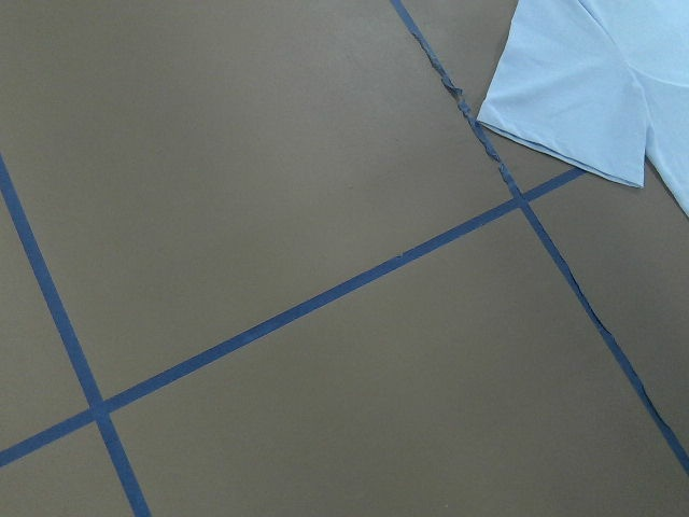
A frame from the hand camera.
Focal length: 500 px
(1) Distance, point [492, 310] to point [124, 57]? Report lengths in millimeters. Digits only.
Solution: 400
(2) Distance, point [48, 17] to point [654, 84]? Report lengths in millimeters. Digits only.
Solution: 613
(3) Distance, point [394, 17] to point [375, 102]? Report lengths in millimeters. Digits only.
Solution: 105
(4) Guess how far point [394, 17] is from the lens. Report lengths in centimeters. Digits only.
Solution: 51.3
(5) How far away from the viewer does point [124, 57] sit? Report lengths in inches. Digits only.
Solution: 17.8
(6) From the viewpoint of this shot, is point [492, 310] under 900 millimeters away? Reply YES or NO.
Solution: YES
